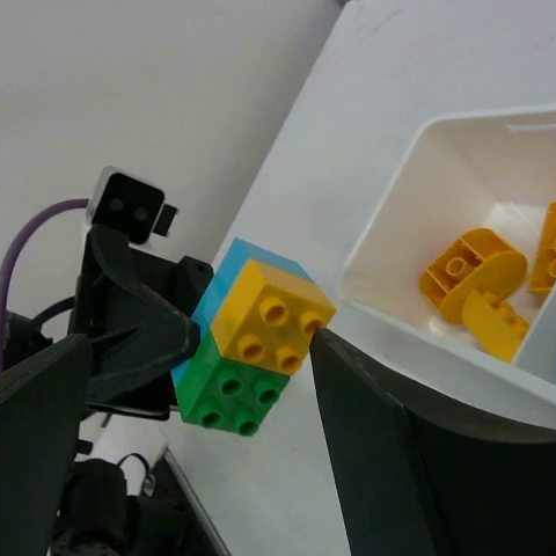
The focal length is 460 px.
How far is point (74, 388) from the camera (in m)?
0.13
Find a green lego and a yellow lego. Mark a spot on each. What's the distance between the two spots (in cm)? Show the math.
Green lego: pixel (222, 394), depth ≈ 16.6 cm
Yellow lego: pixel (272, 309), depth ≈ 15.5 cm
Offset in the image plane ≈ 3.6 cm
Depth offset = 16.6 − 15.5 = 1.1 cm
Straight-line distance = √(offset in the image plane² + depth offset²) = √(3.6² + 1.1²) = 3.8 cm
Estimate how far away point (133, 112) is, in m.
0.68
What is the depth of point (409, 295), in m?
0.34
